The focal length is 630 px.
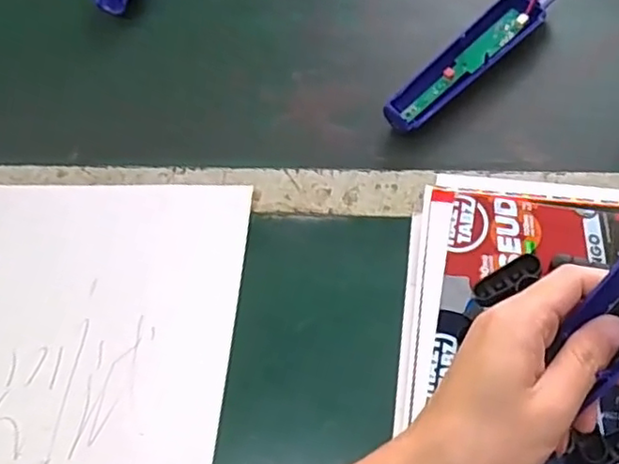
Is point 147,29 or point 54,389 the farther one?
point 147,29

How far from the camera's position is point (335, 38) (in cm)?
52.9

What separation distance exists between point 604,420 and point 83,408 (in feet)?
1.058

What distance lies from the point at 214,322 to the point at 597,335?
25.0cm

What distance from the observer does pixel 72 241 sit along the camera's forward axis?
484mm

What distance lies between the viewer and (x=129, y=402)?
0.423 meters

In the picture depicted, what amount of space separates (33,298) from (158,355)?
0.333 feet

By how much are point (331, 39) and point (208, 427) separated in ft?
1.035

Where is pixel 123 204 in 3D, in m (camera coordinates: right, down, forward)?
(-0.128, -0.019, 0.487)

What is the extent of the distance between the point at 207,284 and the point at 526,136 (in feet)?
0.831

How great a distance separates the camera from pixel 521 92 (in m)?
0.468

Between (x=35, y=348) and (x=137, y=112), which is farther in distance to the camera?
(x=137, y=112)

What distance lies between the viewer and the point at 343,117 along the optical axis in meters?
0.493

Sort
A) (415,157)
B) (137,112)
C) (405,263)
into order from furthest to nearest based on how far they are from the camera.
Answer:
(137,112) → (415,157) → (405,263)

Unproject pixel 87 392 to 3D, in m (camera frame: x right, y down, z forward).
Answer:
(-0.135, 0.102, 0.430)

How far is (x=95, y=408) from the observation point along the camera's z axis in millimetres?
425

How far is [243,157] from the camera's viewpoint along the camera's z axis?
497 mm

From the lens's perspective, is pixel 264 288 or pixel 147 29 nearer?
pixel 264 288

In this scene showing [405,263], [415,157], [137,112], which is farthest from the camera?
[137,112]

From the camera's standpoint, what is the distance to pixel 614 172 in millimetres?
425

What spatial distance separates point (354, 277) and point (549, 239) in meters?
0.132

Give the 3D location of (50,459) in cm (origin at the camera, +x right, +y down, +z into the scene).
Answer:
(-15.2, 13.9, 41.6)

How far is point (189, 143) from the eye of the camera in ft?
1.687
